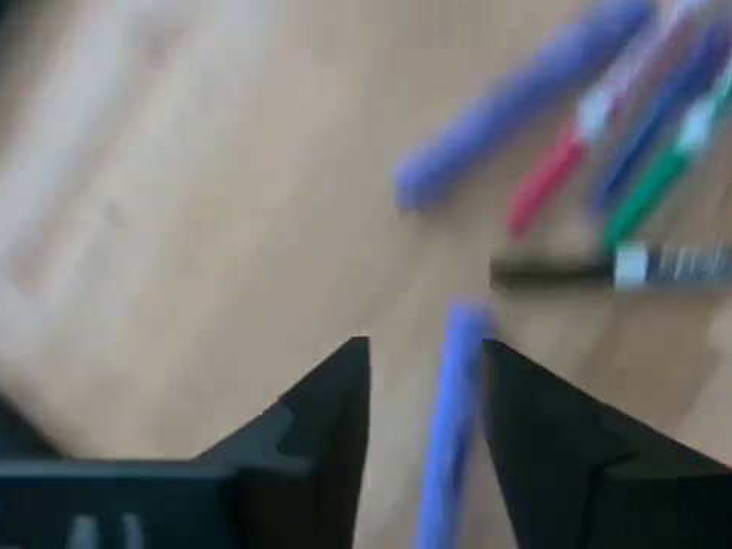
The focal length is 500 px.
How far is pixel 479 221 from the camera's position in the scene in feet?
0.673

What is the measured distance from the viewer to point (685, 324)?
183 millimetres

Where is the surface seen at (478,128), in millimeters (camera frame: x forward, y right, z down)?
(193, 44, -57)

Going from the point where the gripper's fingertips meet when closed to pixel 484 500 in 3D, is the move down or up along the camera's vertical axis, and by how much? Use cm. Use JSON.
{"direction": "down", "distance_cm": 7.4}

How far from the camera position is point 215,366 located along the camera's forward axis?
9.24 inches

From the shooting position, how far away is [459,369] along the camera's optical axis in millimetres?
200

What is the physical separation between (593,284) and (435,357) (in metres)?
0.070

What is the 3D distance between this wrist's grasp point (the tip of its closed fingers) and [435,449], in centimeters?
10.7

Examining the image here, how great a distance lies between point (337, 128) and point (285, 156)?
0.027 metres

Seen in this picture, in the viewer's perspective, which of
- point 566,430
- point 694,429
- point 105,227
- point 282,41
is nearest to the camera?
point 566,430

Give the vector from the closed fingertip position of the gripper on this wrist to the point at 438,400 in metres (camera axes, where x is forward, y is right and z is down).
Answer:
(0.095, 0.015, 0.032)

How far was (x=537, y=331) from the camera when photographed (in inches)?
7.78

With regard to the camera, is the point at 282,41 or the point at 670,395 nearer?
the point at 670,395

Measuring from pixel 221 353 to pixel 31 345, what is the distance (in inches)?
4.37

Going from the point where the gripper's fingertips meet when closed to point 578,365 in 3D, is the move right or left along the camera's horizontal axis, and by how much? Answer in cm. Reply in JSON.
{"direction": "right", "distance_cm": 7.0}

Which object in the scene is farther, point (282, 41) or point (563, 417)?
point (282, 41)

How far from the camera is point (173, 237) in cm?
24.3

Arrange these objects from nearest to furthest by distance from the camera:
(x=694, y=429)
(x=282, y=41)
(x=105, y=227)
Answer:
1. (x=694, y=429)
2. (x=282, y=41)
3. (x=105, y=227)

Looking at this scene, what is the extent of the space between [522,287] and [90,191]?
0.711 ft

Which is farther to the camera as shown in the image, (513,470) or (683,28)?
(683,28)

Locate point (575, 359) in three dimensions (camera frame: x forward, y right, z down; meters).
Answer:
(0.193, 0.084, 0.034)

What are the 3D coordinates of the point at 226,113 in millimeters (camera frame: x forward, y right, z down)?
(238, -66, -76)

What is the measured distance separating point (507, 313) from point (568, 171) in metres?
0.061

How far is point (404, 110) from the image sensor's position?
8.47 inches

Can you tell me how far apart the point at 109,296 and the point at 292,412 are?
21.7 cm

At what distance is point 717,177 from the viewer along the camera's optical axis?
0.598ft

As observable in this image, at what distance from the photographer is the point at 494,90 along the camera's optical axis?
0.205 m
